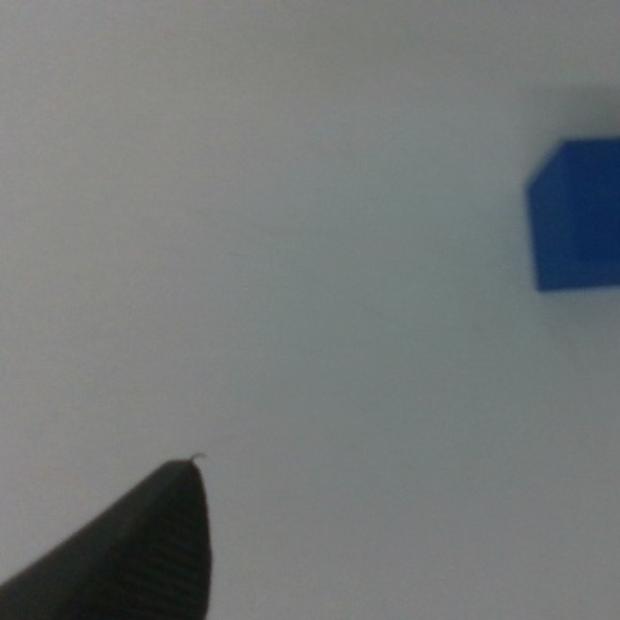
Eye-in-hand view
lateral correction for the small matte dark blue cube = Right
